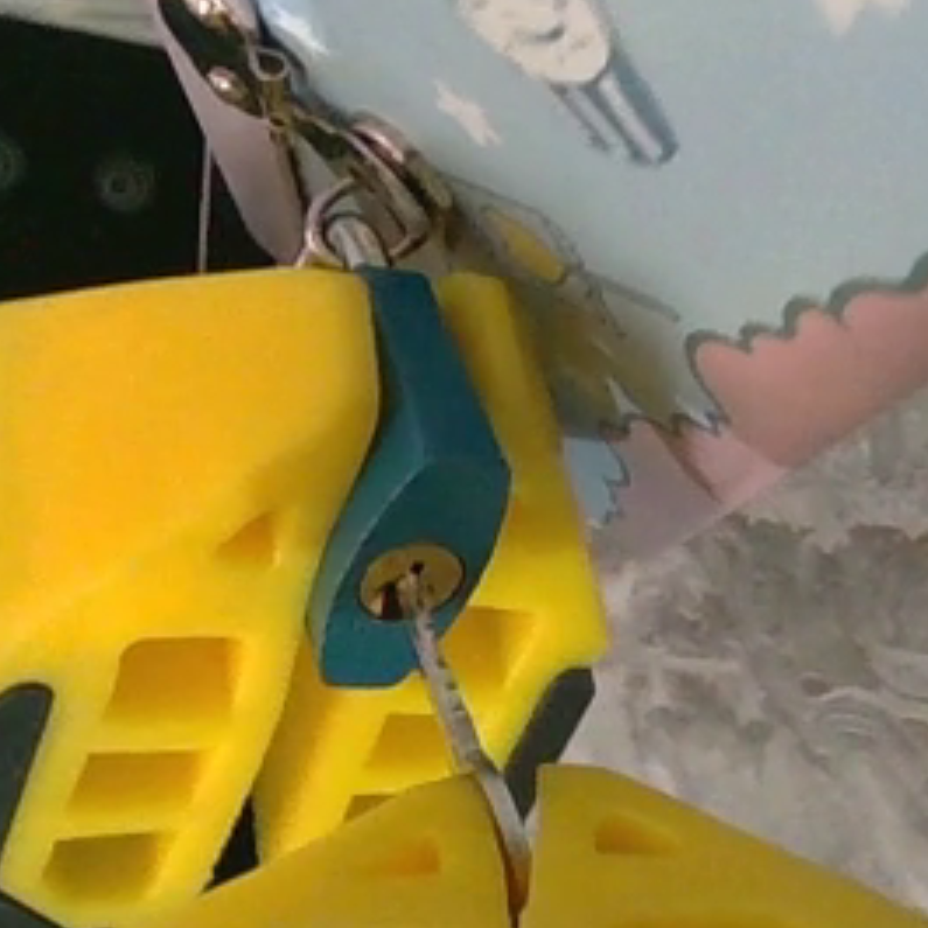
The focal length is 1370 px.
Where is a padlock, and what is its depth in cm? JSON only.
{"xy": [411, 488], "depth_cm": 9.8}
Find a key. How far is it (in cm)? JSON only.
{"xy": [467, 737], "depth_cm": 9.6}
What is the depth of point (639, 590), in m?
0.43
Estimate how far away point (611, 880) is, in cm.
7.6
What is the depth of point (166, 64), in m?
0.19
